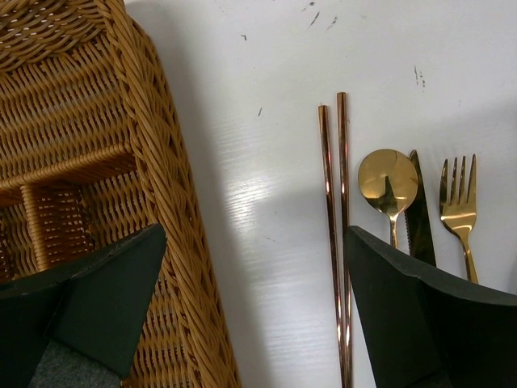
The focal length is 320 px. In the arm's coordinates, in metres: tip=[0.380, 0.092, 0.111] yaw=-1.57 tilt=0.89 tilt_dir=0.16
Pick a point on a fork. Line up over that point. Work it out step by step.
Fork: pixel (458, 214)
Spot straight below the gripper: (284, 217)
Error right in the image ≈ 0.122 m
Error up in the image ≈ 0.004 m
Image right, in the arm's axes = (cos(yaw), sin(yaw)) = (cos(-1.57), sin(-1.57)) = (0.001, -1.000)
Image up, in the arm's axes = (-sin(yaw), cos(yaw)) = (1.000, 0.001)
Move = error right × image right + error up × image up = 0.122 × (0.001, -1.000) + 0.004 × (1.000, 0.001) = (0.004, -0.122) m
Goal = tip + move = (0.380, 0.092) + (0.004, -0.122) = (0.384, -0.030) m
Distance to move = √(0.004² + (-0.122)²) = 0.122 m
Lined up before the move (within 0.02 m)? 0.122 ≥ 0.02, so no
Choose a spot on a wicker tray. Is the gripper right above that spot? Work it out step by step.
Wicker tray: pixel (115, 117)
Spot straight below the gripper: (284, 217)
Error right in the image ≈ -0.136 m
Error up in the image ≈ 0.080 m
Image right, in the arm's axes = (cos(yaw), sin(yaw)) = (cos(-1.57), sin(-1.57)) = (0.001, -1.000)
Image up, in the arm's axes = (-sin(yaw), cos(yaw)) = (1.000, 0.001)
Move = error right × image right + error up × image up = -0.136 × (0.001, -1.000) + 0.080 × (1.000, 0.001) = (0.080, 0.136) m
Goal = tip + move = (0.380, 0.092) + (0.080, 0.136) = (0.460, 0.228) m
Distance to move = √(0.080² + 0.136²) = 0.158 m
Lined up (within 0.02 m)? 0.158 ≥ 0.02, so no
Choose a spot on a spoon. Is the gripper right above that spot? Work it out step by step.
Spoon: pixel (388, 179)
Spot straight below the gripper: (284, 217)
Error right in the image ≈ 0.076 m
Error up in the image ≈ 0.028 m
Image right, in the arm's axes = (cos(yaw), sin(yaw)) = (cos(-1.57), sin(-1.57)) = (0.001, -1.000)
Image up, in the arm's axes = (-sin(yaw), cos(yaw)) = (1.000, 0.001)
Move = error right × image right + error up × image up = 0.076 × (0.001, -1.000) + 0.028 × (1.000, 0.001) = (0.028, -0.076) m
Goal = tip + move = (0.380, 0.092) + (0.028, -0.076) = (0.408, 0.016) m
Distance to move = √(0.028² + (-0.076)²) = 0.081 m
Lined up (within 0.02 m)? 0.081 ≥ 0.02, so no
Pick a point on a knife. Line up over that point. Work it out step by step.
Knife: pixel (417, 216)
Spot straight below the gripper: (284, 217)
Error right in the image ≈ 0.096 m
Error up in the image ≈ 0.002 m
Image right, in the arm's axes = (cos(yaw), sin(yaw)) = (cos(-1.57), sin(-1.57)) = (0.001, -1.000)
Image up, in the arm's axes = (-sin(yaw), cos(yaw)) = (1.000, 0.001)
Move = error right × image right + error up × image up = 0.096 × (0.001, -1.000) + 0.002 × (1.000, 0.001) = (0.002, -0.096) m
Goal = tip + move = (0.380, 0.092) + (0.002, -0.096) = (0.382, -0.004) m
Distance to move = √(0.002² + (-0.096)²) = 0.096 m
Lined up before the move (within 0.02 m)? 0.096 ≥ 0.02, so no
